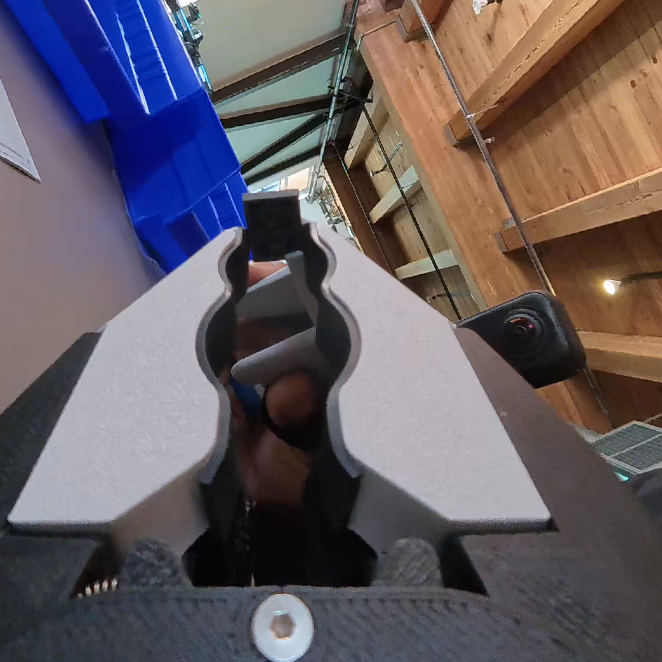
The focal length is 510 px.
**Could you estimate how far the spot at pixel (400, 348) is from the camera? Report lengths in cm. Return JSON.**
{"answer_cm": 9.3}

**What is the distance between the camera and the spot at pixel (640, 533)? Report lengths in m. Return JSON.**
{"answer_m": 0.070}

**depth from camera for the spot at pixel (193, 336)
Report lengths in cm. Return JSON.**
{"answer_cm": 9.1}

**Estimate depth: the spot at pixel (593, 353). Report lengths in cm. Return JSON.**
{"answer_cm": 443.6}

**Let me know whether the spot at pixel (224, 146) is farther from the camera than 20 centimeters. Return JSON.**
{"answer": true}

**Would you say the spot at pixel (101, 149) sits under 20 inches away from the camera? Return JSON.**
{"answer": true}

